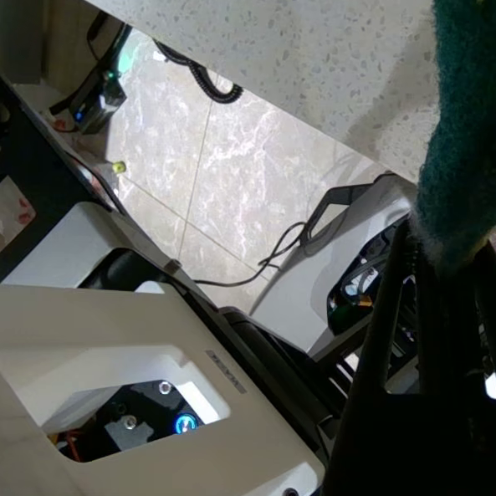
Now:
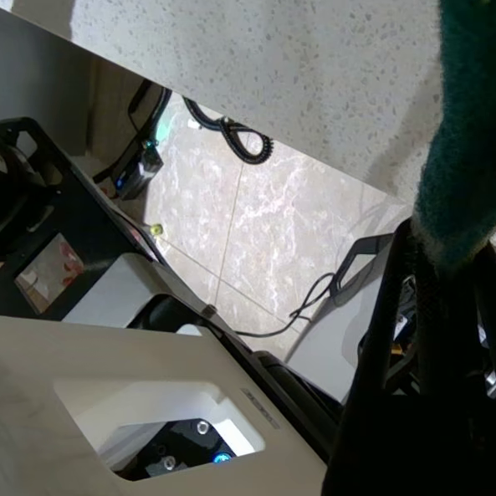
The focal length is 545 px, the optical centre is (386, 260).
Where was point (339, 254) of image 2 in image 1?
[310, 202]
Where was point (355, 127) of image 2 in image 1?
[336, 82]
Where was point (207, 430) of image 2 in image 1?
[170, 390]
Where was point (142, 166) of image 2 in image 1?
[103, 98]
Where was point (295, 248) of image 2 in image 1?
[265, 193]
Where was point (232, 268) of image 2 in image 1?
[200, 211]
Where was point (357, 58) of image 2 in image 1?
[341, 3]
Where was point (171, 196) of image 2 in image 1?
[134, 132]
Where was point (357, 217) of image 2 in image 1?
[330, 165]
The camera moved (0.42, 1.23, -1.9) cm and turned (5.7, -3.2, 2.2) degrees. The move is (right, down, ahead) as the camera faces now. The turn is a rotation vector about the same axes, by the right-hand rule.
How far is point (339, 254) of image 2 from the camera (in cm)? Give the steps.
Match in image 1: (310, 202)
Lens distortion: small
With the camera's turn undone = (310, 202) rotated by (-5.7, 3.2, -2.2) degrees = (340, 259)
Parallax in y = 259 - 254 = 5 px, too small to triangulate
Depth: about 136.7 cm
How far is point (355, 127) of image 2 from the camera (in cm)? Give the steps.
Match in image 1: (336, 82)
Lens distortion: small
With the camera's turn undone = (336, 82) rotated by (-5.7, 3.2, -2.2) degrees = (362, 142)
Parallax in y = 142 - 127 = 15 px
Pixels from centre = 142 - 260 = -118 px
Depth = (focal length * move down - pixels from centre * move ahead) / parallax = (545 * 1.23 - (-118) * (-1.9)) / 15 = (670.35 - 224.2) / 15 = 446.15 / 15 = 29.7 cm
